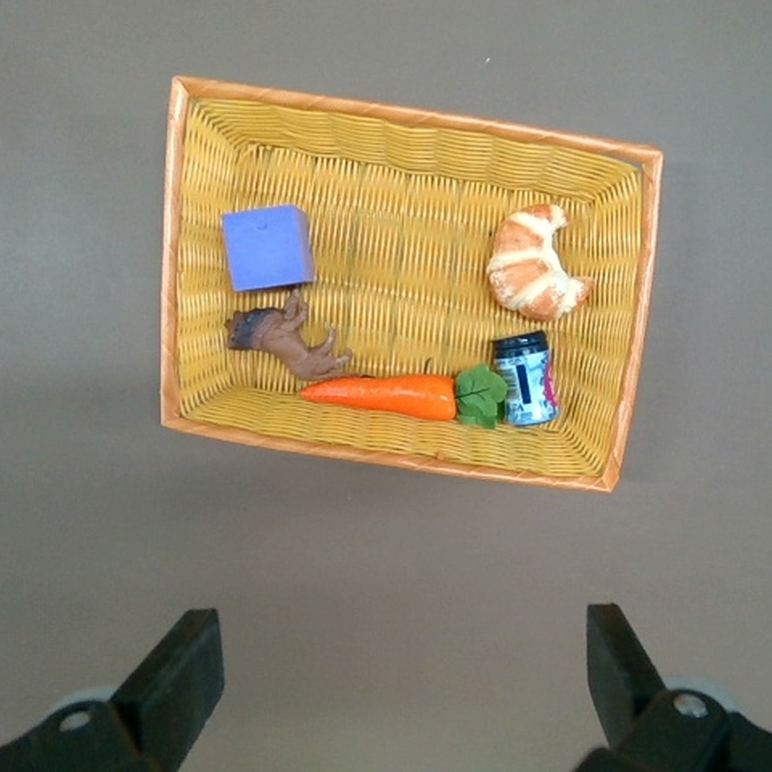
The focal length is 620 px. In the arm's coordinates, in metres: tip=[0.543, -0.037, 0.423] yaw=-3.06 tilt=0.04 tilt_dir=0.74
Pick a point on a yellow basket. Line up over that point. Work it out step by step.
Yellow basket: pixel (412, 121)
Going straight down, the gripper lands at: (444, 395)
Gap right in the image ≈ -0.021 m
Gap up in the image ≈ 0.219 m
Image right, in the arm's axes = (cos(yaw), sin(yaw)) = (cos(-3.06), sin(-3.06)) = (-0.997, -0.082)
Image up, in the arm's axes = (-sin(yaw), cos(yaw)) = (0.082, -0.997)
Move = gap right · image right + gap up · image up = -0.021 · (-0.997, -0.082) + 0.219 · (0.082, -0.997) = (0.039, -0.217) m
Target = tip + move = (0.543, -0.037) + (0.039, -0.217) = (0.582, -0.254) m
Length of the move = √(0.039² + (-0.217)²) = 0.220 m
Lined up before moving (within 0.02 m)? 0.220 ≥ 0.02, so no
